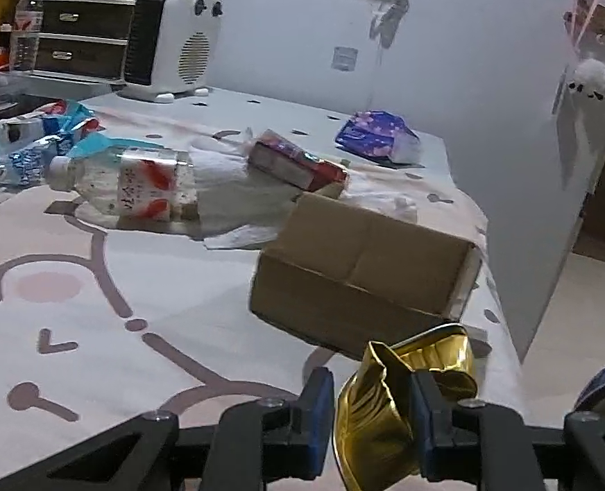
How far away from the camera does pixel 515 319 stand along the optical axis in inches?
52.69

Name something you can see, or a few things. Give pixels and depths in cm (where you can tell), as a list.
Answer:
- red carton [298,164]: 44.8 cm
- clear plastic bottle [132,188]
- crumpled gold wrapper [399,407]
- purple packet [378,133]: 81.5 cm
- bed [28,310]: 30.2 cm
- cardboard box [368,275]: 31.4 cm

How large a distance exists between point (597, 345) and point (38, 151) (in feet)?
6.98

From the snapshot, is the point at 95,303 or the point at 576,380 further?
the point at 576,380

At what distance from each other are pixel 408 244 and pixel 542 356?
1723 millimetres

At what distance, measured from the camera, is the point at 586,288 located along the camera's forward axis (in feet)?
7.98

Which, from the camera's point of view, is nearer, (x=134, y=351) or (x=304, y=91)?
(x=134, y=351)

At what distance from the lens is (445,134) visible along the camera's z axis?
3.934 ft

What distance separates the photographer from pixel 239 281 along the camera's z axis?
38.9 centimetres

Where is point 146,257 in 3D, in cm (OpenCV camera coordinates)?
(-12.3, 0.9, 39.6)

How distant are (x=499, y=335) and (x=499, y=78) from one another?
3.062 ft

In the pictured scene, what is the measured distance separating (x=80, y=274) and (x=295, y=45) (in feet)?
3.26

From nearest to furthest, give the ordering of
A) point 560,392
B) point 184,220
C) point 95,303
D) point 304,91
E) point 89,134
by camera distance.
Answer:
point 95,303 → point 184,220 → point 89,134 → point 304,91 → point 560,392

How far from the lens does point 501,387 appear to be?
1.022 ft

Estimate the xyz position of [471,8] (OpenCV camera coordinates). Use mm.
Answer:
(378, -559, 1073)

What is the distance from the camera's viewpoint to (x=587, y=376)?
1.67m

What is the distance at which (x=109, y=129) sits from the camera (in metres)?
0.72

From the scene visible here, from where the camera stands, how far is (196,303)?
0.35 metres
